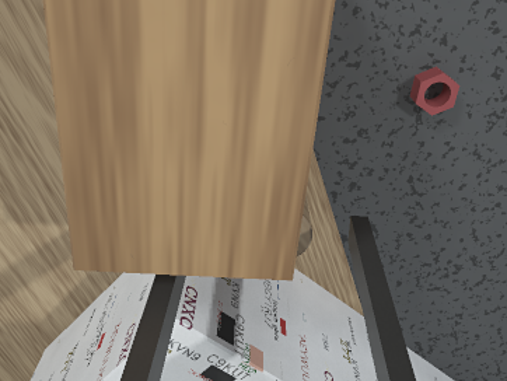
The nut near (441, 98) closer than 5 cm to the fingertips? No.
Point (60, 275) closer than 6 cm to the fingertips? No.
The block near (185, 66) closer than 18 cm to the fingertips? Yes.
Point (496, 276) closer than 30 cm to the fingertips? Yes.
